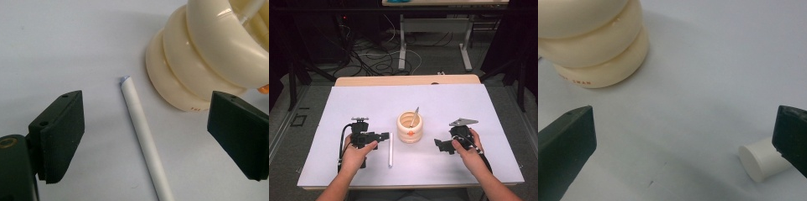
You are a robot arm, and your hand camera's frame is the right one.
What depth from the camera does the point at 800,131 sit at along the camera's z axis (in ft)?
0.239

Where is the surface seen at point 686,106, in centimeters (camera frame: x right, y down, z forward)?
(1.3, 0.6, 16.8)

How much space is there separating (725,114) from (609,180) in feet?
0.364

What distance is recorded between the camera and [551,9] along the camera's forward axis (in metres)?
0.104

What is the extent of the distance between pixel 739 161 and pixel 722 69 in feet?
0.299

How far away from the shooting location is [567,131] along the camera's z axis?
0.067 m

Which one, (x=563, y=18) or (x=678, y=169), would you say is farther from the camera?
(x=678, y=169)

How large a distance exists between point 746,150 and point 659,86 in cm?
9.7

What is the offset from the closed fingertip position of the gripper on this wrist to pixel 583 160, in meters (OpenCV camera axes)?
(-0.043, 0.018, -0.035)

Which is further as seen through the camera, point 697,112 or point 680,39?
point 680,39

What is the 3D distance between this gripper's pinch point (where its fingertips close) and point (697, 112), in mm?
55

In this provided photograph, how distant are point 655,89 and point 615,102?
1.66 inches

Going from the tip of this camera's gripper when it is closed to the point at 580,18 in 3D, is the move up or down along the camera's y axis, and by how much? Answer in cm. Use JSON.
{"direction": "up", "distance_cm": 6.0}

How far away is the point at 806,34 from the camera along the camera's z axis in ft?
0.662

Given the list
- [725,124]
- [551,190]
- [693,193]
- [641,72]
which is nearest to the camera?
[551,190]

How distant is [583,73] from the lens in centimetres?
15.5

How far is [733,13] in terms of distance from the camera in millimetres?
228

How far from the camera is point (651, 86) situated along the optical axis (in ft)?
0.599

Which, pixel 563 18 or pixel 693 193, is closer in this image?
pixel 563 18

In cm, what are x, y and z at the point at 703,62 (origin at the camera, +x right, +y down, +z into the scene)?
(3.2, -4.0, 19.3)

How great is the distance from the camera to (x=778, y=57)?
0.189 m

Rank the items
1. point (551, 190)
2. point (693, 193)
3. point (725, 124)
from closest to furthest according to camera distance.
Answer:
point (551, 190) < point (693, 193) < point (725, 124)

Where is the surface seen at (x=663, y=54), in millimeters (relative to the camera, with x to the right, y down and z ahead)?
(-10, -52, 203)

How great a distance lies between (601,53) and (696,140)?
10.4 cm

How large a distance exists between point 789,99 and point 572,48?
0.184 m

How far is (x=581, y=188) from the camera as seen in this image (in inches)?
5.50

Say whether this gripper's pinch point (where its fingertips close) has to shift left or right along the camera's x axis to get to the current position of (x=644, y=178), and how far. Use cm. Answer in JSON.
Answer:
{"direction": "left", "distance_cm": 2.7}
